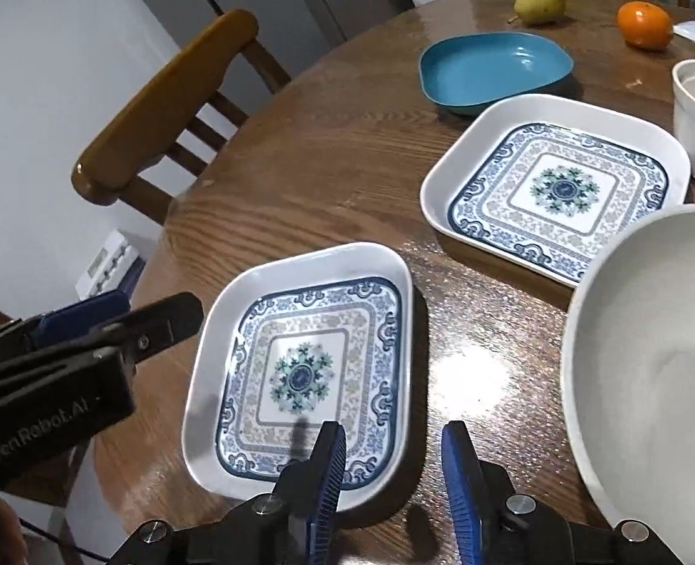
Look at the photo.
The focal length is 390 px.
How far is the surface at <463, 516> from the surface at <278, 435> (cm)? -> 14.7 centimeters
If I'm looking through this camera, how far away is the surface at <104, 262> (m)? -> 1.378 meters
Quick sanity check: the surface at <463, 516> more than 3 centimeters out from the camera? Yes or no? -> yes
